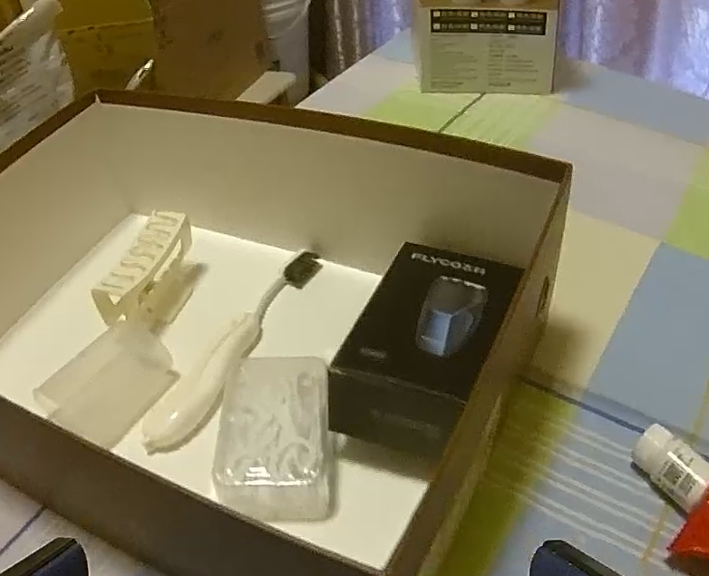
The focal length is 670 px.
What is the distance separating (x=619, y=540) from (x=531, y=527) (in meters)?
0.05

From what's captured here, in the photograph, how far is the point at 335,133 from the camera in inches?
15.36

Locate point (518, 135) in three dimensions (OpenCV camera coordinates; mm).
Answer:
(144, -136, 581)

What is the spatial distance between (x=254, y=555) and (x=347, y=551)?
0.10 m

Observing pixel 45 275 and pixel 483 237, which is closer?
pixel 483 237

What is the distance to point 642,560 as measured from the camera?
0.29 m

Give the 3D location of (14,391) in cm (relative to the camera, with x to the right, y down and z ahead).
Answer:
(-21.2, 6.0, 38.3)

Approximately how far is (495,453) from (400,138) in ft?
0.58

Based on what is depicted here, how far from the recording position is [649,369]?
0.38 metres

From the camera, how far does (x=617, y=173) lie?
53.5 centimetres

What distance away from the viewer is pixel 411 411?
0.31 metres

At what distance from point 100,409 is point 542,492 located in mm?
242

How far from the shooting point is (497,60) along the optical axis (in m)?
0.61

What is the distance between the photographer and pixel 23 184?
0.41 metres

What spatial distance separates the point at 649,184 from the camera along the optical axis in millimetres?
523

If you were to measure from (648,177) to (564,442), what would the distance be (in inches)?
11.35

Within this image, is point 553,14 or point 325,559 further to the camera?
point 553,14

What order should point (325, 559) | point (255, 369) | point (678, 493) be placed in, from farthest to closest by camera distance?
point (255, 369), point (678, 493), point (325, 559)

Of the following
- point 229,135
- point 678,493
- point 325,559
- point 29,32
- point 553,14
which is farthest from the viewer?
point 29,32

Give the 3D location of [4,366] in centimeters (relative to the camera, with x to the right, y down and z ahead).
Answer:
(-22.6, 4.6, 39.8)

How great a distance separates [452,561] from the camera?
299mm

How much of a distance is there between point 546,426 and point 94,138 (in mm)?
360

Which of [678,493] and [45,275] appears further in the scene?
[45,275]
